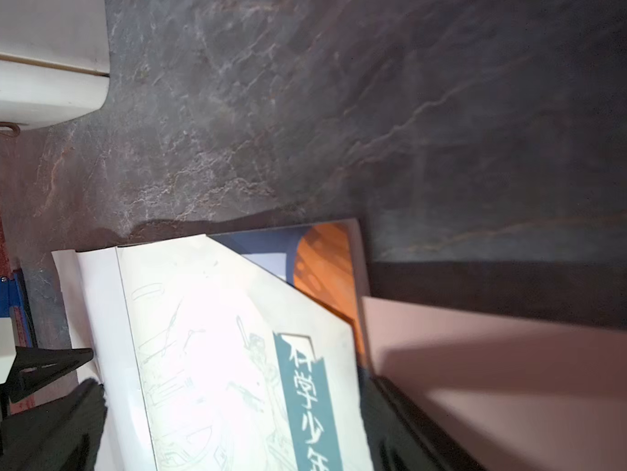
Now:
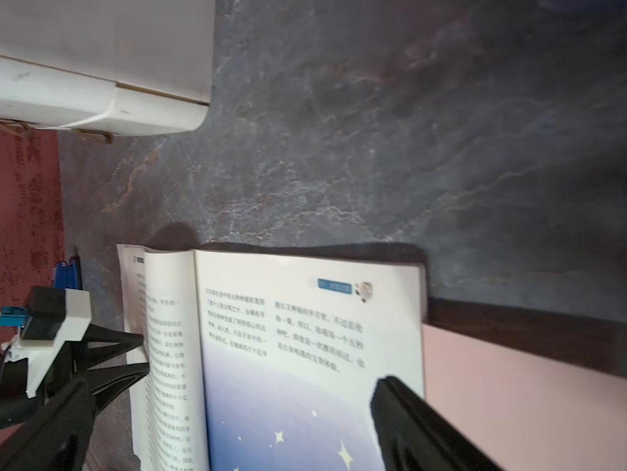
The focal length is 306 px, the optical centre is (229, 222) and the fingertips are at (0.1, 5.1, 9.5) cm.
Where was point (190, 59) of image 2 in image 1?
[75, 19]
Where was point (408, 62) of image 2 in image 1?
out of view
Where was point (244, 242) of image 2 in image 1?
[160, 233]
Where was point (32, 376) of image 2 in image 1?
out of view
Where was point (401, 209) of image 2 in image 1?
[310, 170]
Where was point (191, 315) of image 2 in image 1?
[123, 319]
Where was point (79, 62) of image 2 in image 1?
out of view
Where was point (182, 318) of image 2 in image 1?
[116, 323]
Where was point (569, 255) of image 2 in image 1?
[508, 204]
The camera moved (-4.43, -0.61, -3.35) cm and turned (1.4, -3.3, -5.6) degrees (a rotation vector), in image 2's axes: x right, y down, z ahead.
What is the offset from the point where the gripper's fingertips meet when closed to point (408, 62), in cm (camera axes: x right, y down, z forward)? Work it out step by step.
In image 1: out of view, so can't triangulate
Depth ≈ 14.2 cm
Right of the camera ≈ 8.3 cm
Down from the camera ≈ -6.9 cm
Offset = (right, down, depth) − fingertips = (8.3, -6.9, 14.2) − (0.1, 5.1, 9.5) = (8.2, -12.0, 4.7) cm
Is that point where the fingertips would close? no
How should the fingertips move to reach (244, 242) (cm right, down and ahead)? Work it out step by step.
In image 1: (160, 233)
Lens distortion: small
With the camera's turn undone = (160, 233) rotated by (-1.4, 3.3, 5.6) degrees = (177, 234)
Disparity in x = 177 − 244 = -67 px
Pixels from centre = 177 − 229 = -52 px
Depth = (focal length × move right − pixels from centre × move ahead) / disparity = (306 × (-4.43) − (-52) × (-3.35)) / (-67) = (-1355.58 − 174.2) / (-67) = -1529.78 / (-67) = 22.8 cm
Right of the camera = (x − centre x) × depth / focal length = (244 − 229) × 22.8 / 306 = 1.1 cm
Down from the camera = (y − centre y) × depth / focal length = (242 − 222) × 22.8 / 306 = 1.5 cm
Offset = (right, down, depth) − fingertips = (1.1, 1.5, 22.8) − (0.1, 5.1, 9.5) = (1.0, -3.6, 13.3) cm
Is that point where the fingertips would close? no
